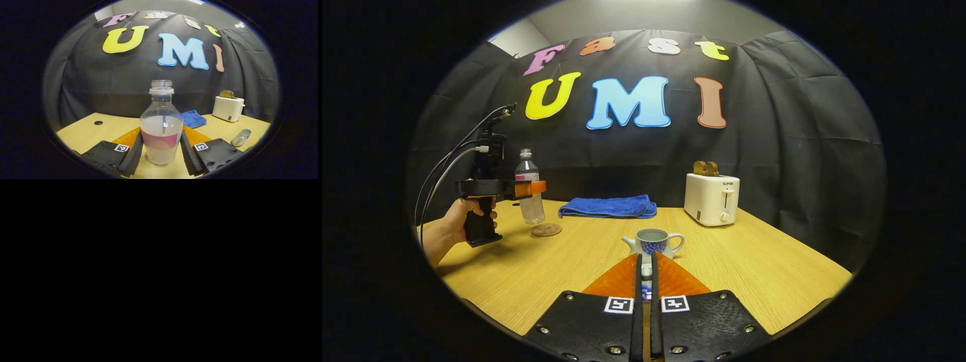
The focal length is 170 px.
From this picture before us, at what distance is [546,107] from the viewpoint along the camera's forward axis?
587 millimetres

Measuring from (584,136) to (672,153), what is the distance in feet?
1.26

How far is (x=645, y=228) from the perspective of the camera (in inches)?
18.32

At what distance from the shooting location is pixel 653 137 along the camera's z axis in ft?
2.09

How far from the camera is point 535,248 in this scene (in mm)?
278

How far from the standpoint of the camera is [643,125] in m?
0.63

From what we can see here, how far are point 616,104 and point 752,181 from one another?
0.73 meters

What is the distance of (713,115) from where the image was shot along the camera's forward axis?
62.8 cm

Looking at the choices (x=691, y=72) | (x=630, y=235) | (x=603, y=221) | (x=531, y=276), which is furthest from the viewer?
(x=691, y=72)

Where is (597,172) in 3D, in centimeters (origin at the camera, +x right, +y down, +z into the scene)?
(-20.2, -5.9, 66.3)

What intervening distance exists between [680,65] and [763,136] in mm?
576

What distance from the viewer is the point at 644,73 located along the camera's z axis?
594mm

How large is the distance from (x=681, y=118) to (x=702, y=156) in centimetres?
20.9

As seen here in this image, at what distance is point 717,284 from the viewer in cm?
19.3

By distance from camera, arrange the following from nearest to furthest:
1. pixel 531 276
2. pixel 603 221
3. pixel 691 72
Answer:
1. pixel 531 276
2. pixel 603 221
3. pixel 691 72

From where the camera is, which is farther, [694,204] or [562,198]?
[562,198]

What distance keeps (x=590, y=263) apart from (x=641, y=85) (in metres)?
0.77

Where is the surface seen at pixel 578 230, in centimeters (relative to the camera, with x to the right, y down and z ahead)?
(-19.1, 14.7, 41.9)

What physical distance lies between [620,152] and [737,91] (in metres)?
0.72

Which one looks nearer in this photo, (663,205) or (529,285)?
(529,285)

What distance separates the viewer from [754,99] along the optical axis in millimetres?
573

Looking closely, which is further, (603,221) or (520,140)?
(520,140)

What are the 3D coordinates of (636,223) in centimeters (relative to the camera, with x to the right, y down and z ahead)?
(-2.4, 14.1, 49.7)
